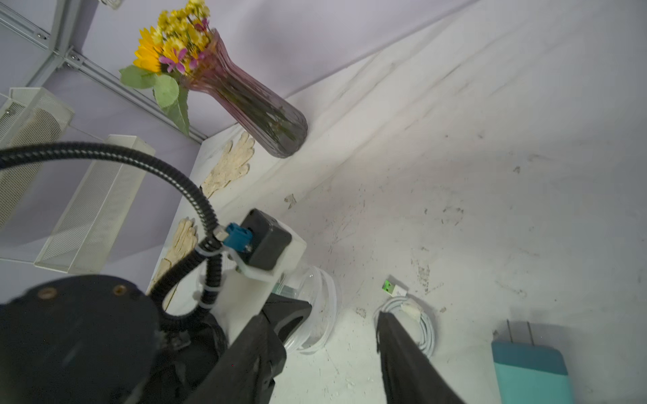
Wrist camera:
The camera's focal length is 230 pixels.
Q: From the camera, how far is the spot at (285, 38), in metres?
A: The camera is separated from the spot at (285, 38) by 0.48m.
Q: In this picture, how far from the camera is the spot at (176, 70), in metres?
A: The spot at (176, 70) has a depth from the camera of 0.34m.
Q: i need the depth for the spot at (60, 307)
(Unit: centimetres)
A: In this image, the depth of the spot at (60, 307) is roughly 9cm.
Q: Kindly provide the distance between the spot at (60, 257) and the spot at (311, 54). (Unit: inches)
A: Straight-line distance, the spot at (60, 257) to the spot at (311, 54): 29in.
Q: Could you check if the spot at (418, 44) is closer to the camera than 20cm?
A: no
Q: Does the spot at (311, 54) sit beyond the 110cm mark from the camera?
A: no
